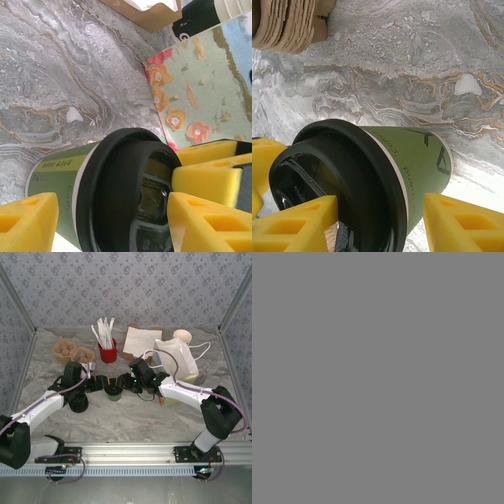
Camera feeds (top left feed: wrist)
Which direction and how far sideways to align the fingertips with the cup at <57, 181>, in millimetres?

My estimate is 37 mm to the left.

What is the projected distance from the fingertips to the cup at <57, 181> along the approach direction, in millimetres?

Looks like 40 mm.

